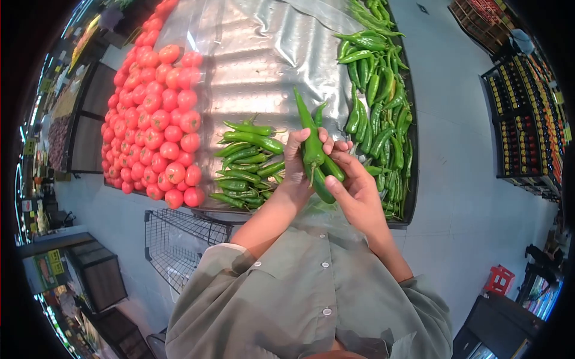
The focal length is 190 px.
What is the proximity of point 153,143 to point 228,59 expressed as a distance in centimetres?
35.8

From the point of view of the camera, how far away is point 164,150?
1.500 feet

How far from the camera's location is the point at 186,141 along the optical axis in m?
0.484

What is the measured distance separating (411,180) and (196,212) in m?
1.481

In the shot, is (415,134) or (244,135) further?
(415,134)

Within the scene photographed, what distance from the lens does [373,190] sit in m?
0.274

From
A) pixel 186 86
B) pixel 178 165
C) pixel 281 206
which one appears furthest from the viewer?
pixel 178 165

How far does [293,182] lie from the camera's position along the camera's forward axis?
0.332 metres

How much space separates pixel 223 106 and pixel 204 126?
10.1 centimetres

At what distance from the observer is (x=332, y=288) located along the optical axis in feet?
0.770

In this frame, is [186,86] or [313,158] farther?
[186,86]

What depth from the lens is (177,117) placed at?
18.23 inches

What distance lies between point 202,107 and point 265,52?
0.252m

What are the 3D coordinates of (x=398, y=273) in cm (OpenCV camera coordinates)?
(21.1, 17.6, 30.3)

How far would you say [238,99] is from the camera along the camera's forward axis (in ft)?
1.577

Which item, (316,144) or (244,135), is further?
(244,135)

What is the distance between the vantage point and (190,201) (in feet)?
1.861

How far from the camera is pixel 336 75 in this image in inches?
18.54

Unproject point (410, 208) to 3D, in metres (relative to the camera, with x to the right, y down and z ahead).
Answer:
(0.393, 0.072, 0.537)

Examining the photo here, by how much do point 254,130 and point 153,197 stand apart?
0.478 m

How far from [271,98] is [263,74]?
77mm

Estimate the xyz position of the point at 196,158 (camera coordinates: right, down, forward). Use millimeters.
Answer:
(-330, -96, 552)

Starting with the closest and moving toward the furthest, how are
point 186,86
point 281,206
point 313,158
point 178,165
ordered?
point 313,158 < point 281,206 < point 186,86 < point 178,165
